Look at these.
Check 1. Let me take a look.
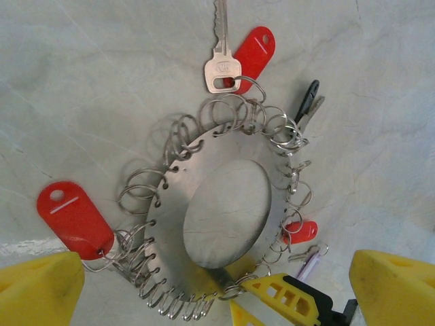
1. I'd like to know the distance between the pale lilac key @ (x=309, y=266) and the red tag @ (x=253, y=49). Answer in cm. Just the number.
24.3
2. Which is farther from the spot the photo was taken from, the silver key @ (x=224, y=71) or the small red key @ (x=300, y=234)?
small red key
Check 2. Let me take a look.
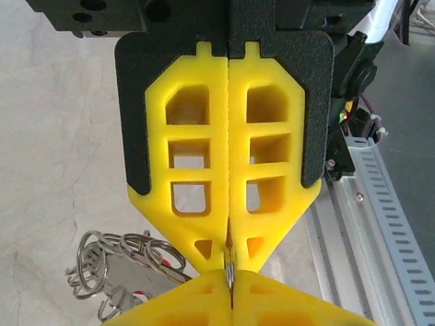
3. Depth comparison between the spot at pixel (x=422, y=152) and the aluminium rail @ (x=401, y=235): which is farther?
spot at pixel (x=422, y=152)
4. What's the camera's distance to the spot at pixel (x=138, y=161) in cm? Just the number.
8.7
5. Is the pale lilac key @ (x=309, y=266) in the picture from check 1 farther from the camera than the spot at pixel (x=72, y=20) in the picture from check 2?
yes
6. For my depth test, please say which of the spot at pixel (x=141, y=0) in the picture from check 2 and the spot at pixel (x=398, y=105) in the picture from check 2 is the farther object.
spot at pixel (x=398, y=105) in the picture from check 2
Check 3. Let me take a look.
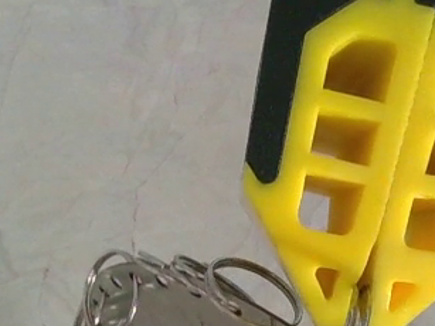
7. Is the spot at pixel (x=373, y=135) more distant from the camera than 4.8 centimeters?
yes
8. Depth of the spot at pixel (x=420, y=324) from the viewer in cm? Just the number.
35.5
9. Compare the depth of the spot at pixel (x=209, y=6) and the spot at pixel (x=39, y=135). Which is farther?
spot at pixel (x=209, y=6)
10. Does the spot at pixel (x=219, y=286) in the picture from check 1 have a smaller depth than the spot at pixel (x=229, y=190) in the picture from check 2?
no
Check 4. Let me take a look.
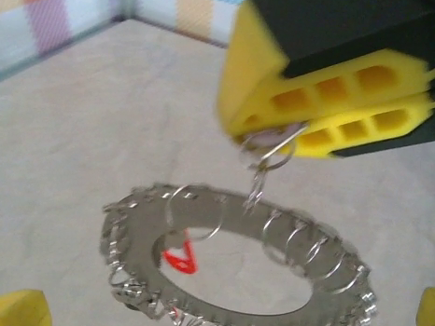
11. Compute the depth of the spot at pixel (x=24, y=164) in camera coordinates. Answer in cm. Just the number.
46.0
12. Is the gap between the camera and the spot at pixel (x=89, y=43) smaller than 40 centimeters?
no
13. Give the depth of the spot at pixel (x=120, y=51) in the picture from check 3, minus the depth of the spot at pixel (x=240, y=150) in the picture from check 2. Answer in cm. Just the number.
39.9
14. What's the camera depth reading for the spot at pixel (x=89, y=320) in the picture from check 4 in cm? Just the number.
32.6
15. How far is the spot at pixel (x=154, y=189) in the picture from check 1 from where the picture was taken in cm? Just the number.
16.0
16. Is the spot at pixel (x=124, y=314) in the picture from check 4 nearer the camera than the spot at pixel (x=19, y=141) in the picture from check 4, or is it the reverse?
spot at pixel (x=124, y=314) in the picture from check 4
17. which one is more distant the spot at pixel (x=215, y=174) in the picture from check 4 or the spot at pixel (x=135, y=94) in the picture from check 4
spot at pixel (x=135, y=94) in the picture from check 4
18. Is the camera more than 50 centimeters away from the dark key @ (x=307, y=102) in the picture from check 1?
no
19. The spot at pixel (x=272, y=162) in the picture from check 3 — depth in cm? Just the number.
9.2
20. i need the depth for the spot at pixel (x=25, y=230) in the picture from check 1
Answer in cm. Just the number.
12.5
